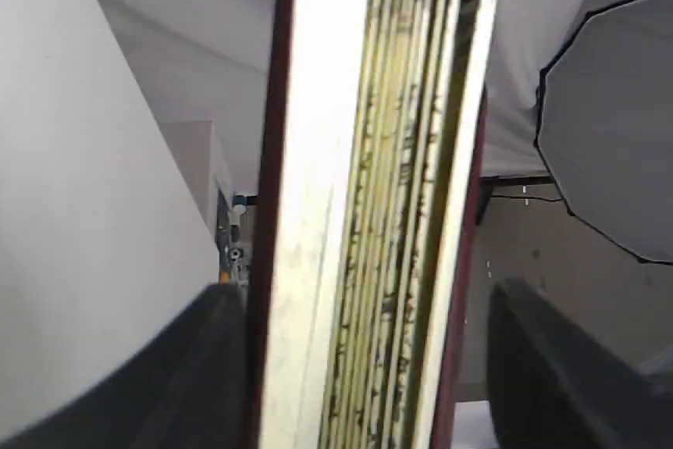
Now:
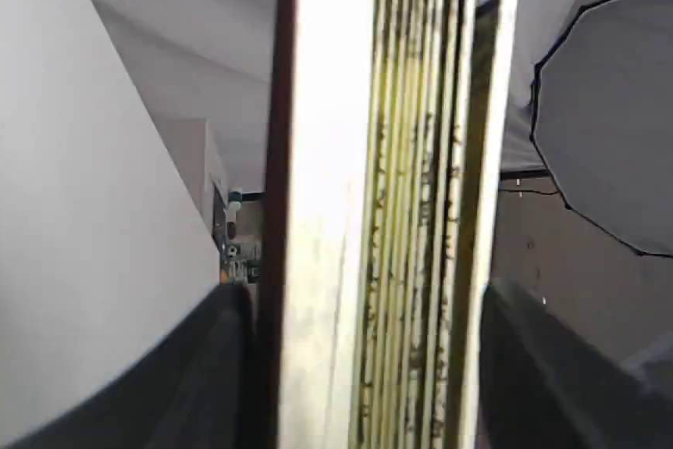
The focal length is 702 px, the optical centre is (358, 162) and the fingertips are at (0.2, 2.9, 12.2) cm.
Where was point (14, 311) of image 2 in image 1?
[16, 303]
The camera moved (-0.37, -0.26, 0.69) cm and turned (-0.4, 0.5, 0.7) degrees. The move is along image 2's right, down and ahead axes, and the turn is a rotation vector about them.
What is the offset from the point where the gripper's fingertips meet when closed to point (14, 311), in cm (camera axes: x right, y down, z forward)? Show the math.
Same point in image 1: (16, 303)
Lens distortion: small
With the camera's turn undone = (16, 303) rotated by (0.4, -0.5, -0.7) degrees = (11, 303)
Disparity in y = 303 − 311 = -8 px, too small to triangulate
Estimated depth ≈ 29.0 cm
Right of the camera = (x − centre x) × depth ÷ focal length = (14 − 358) × 29.0 ÷ 702 = -14.2 cm
Down from the camera = (y − centre y) × depth ÷ focal length = (311 − 162) × 29.0 ÷ 702 = 6.2 cm
From the fingertips = (right, down, depth) − fingertips = (-14.2, 6.2, 29.0) − (0.2, 2.9, 12.2) = (-14.4, 3.3, 16.8) cm
Between the fingers? no
